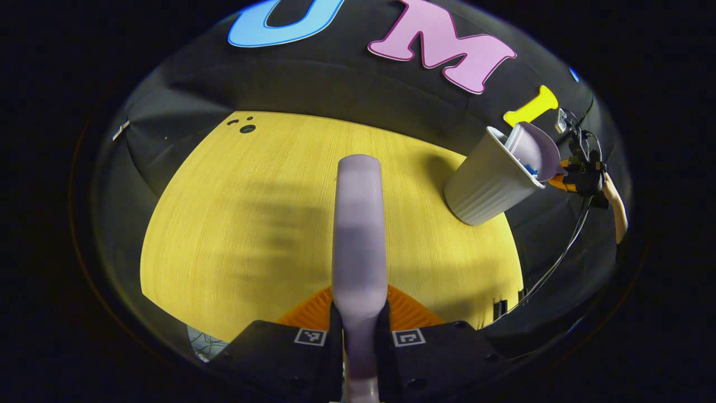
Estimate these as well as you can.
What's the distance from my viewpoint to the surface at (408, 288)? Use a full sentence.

The distance between the lens and the surface at (408, 288) is 31.8 centimetres.

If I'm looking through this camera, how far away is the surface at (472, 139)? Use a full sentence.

The surface at (472, 139) sits 52.6 centimetres from the camera.

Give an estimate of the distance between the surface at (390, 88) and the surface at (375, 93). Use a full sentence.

In the real scene, the surface at (390, 88) and the surface at (375, 93) are separated by 5.0 centimetres, point to point.

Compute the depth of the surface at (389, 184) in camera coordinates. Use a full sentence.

The z-distance from the camera to the surface at (389, 184) is 45.7 centimetres.

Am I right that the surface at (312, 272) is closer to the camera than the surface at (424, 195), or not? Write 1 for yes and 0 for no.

1

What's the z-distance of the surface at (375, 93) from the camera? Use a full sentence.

From where the picture was taken, the surface at (375, 93) is about 42.1 centimetres away.

